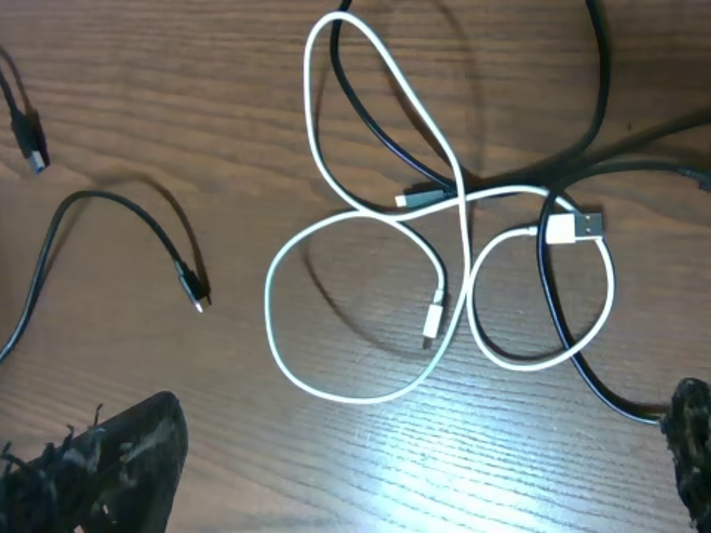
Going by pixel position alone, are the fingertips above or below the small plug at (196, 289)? The fingertips appear below the small plug at (196, 289) in the frame.
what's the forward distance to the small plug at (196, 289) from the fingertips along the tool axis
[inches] I'd say 7.6 inches.
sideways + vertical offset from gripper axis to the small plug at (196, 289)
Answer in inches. The sideways and vertical offset from the gripper's axis to the small plug at (196, 289) is 5.4 inches to the left and 2.6 inches down.
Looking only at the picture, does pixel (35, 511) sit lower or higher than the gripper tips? Pixel (35, 511) is lower in the picture.
